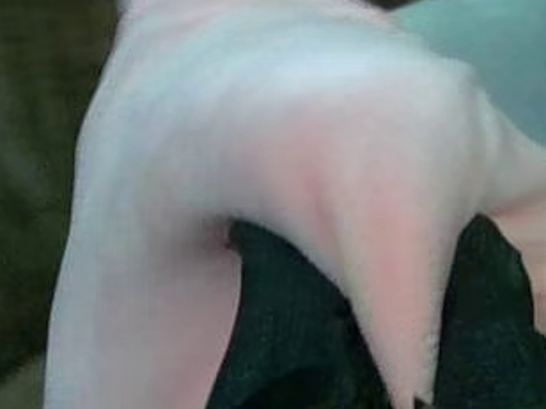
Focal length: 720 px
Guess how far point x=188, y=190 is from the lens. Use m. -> 0.094
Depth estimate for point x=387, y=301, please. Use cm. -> 6.3
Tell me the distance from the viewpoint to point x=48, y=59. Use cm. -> 58.5
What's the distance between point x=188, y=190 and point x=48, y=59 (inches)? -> 20.9
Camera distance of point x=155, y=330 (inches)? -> 4.3
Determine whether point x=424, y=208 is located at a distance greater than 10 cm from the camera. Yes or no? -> No.
